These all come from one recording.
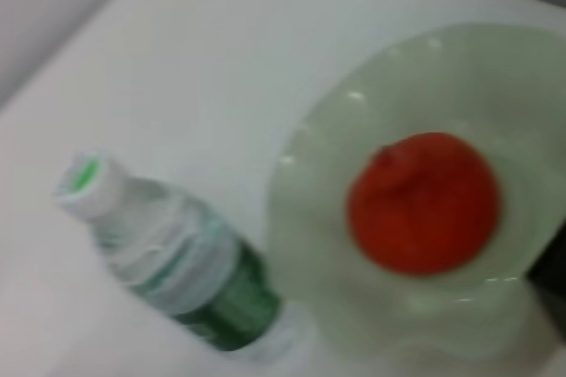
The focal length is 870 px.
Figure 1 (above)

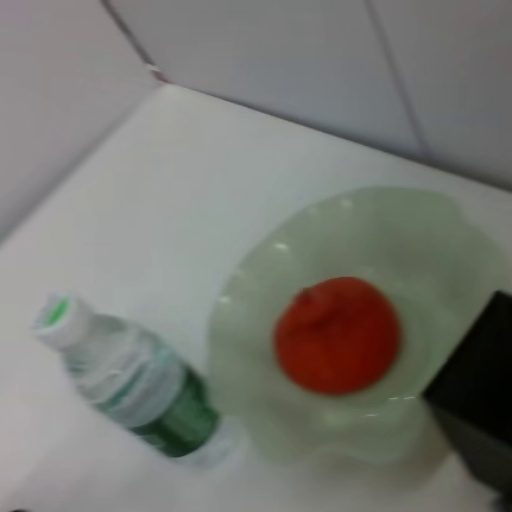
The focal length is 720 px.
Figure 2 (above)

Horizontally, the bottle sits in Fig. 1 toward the left.
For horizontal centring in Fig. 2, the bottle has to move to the right.
